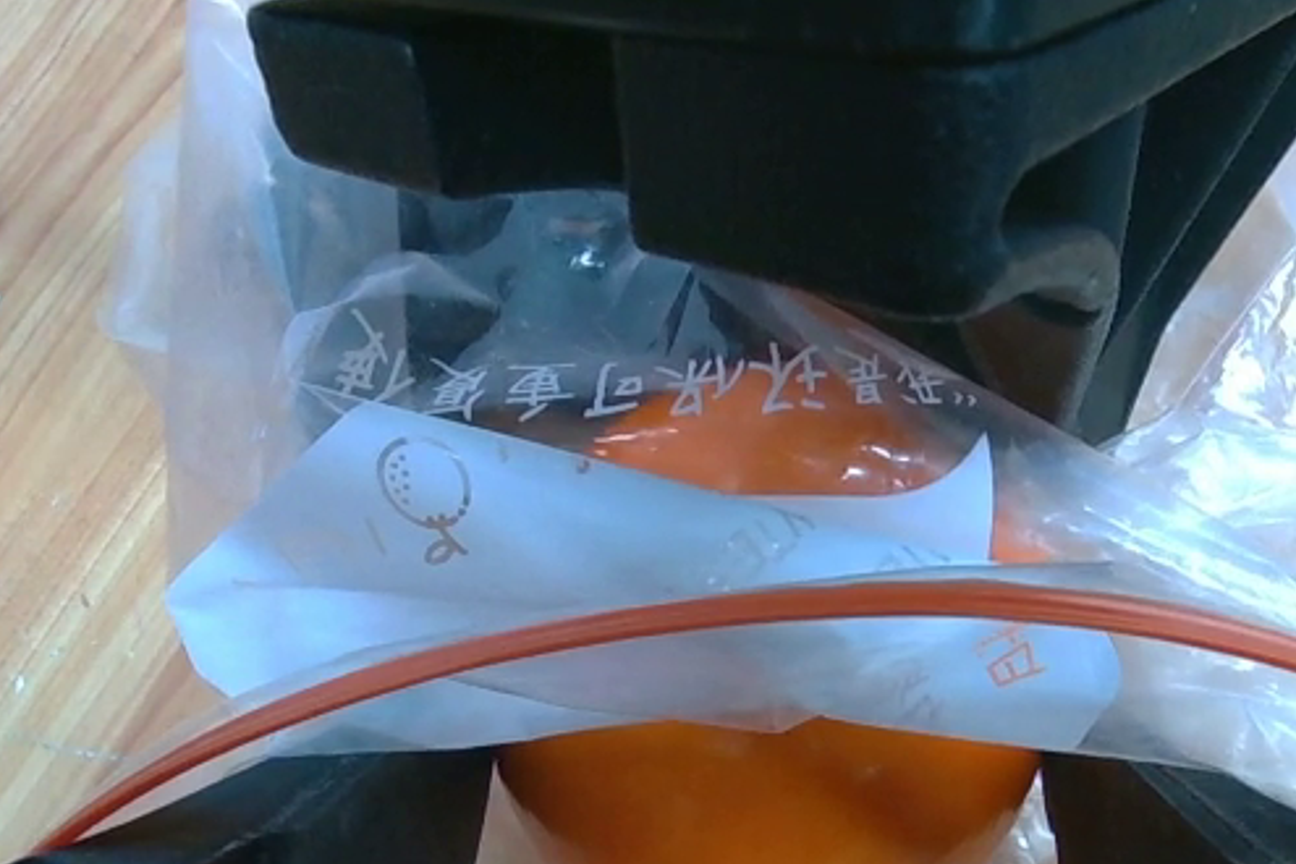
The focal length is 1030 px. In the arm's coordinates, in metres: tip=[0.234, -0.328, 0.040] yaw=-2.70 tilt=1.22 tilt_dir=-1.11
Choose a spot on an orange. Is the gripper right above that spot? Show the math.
Orange: at (789, 852)
Going straight down, the gripper lands at: (772, 688)
Gap right in the picture ≈ 0.005 m
Gap up in the picture ≈ -0.025 m
Picture right, in the arm's axes = (cos(yaw), sin(yaw)) = (cos(-2.70), sin(-2.70)) = (-0.904, -0.427)
Picture up, in the arm's axes = (-sin(yaw), cos(yaw)) = (0.427, -0.904)
Move = gap right × picture right + gap up × picture up = 0.005 × (-0.904, -0.427) + (-0.025) × (0.427, -0.904) = (-0.015, 0.020) m
New position = tip + move = (0.234, -0.328) + (-0.015, 0.020) = (0.219, -0.308) m
Length of the move = √((-0.015)² + 0.020²) = 0.025 m
Lined up (within 0.02 m)? 0.025 ≥ 0.02, so no
